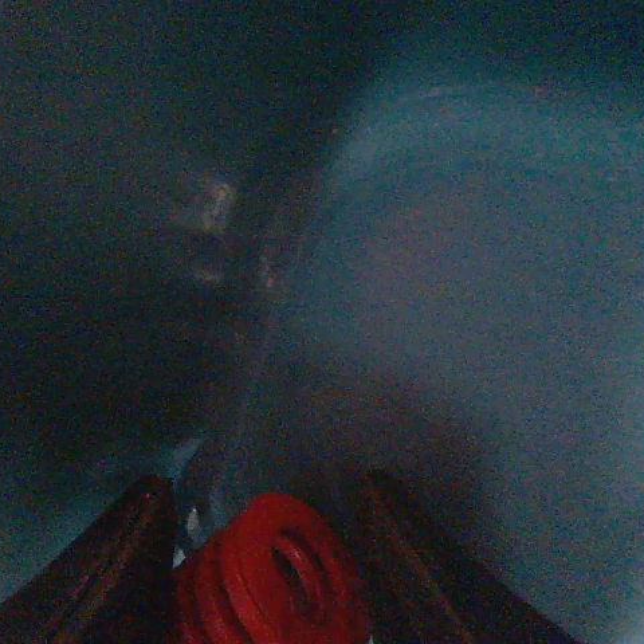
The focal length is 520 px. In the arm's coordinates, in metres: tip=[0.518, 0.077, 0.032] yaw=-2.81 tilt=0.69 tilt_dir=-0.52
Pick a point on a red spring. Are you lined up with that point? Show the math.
Red spring: at (273, 580)
Spot straight below the gripper: (268, 499)
Error right in the picture ≈ 0.009 m
Error up in the picture ≈ -0.006 m
Picture right, in the arm's axes = (cos(yaw), sin(yaw)) = (cos(-2.81), sin(-2.81)) = (-0.946, -0.326)
Picture up, in the arm's axes = (-sin(yaw), cos(yaw)) = (0.326, -0.946)
Move = error right × picture right + error up × picture up = 0.009 × (-0.946, -0.326) + (-0.006) × (0.326, -0.946) = (-0.010, 0.003) m
New position = tip + move = (0.518, 0.077) + (-0.010, 0.003) = (0.508, 0.080) m
Distance to move = √((-0.010)² + 0.003²) = 0.010 m
Lined up (within 0.02 m)? 0.010 < 0.02, so yes
